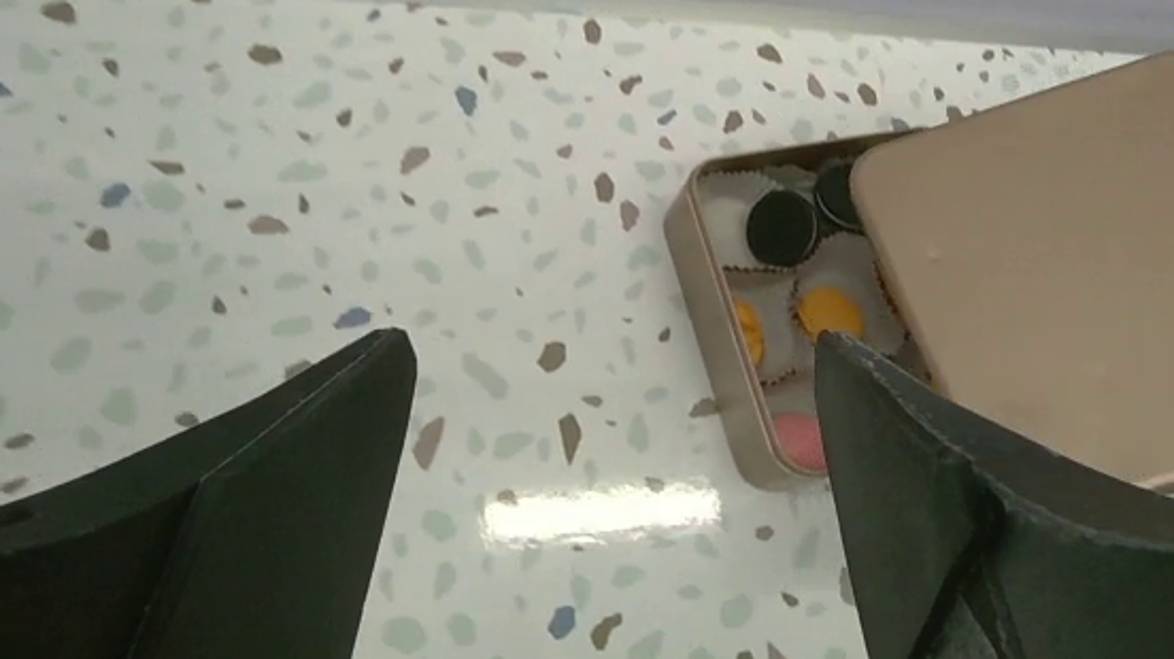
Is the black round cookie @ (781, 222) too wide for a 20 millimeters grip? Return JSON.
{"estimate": true}
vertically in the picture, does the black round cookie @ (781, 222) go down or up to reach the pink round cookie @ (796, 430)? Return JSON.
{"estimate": "down"}
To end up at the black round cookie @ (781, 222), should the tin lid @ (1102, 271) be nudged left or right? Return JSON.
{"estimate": "left"}
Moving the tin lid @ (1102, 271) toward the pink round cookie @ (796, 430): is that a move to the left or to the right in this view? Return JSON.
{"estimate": "left"}
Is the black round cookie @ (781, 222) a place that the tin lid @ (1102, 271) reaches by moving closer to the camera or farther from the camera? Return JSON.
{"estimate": "farther"}
